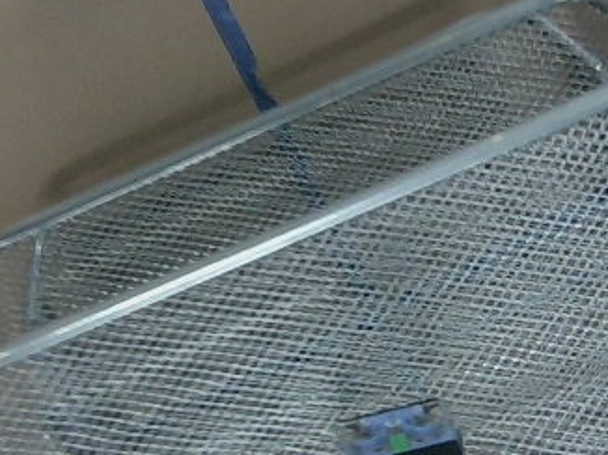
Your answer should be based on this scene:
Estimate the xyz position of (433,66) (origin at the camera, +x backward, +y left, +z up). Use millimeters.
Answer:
(-388, -59, 73)

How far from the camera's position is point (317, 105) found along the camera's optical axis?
14.86 inches

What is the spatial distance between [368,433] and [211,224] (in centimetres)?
14.3

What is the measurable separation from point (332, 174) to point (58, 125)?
0.415 feet

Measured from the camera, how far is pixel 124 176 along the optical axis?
0.395 m

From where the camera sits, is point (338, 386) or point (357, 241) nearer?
point (357, 241)

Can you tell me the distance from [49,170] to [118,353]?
15.2 cm

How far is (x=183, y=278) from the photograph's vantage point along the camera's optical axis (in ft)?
0.831

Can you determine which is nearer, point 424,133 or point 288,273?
point 288,273

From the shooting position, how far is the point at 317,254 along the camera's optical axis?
0.263 metres

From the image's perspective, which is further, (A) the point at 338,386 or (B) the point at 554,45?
(B) the point at 554,45

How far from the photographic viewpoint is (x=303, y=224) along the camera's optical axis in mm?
247

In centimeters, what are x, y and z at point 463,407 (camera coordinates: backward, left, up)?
(-31.3, -5.8, -6.5)

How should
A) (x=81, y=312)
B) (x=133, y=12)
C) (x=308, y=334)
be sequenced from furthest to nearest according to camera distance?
(x=133, y=12)
(x=308, y=334)
(x=81, y=312)

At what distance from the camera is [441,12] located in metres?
0.393

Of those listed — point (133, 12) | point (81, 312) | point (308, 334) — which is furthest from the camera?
point (133, 12)

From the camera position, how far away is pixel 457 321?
30.3 centimetres

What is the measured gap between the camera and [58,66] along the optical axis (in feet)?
1.299

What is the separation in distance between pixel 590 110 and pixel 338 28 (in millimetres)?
179

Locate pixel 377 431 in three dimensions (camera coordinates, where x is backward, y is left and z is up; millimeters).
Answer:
(-299, -26, -71)

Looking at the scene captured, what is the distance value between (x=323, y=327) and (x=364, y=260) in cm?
3.7

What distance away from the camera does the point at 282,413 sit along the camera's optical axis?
0.310 metres

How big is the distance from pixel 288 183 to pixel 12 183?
0.416 feet
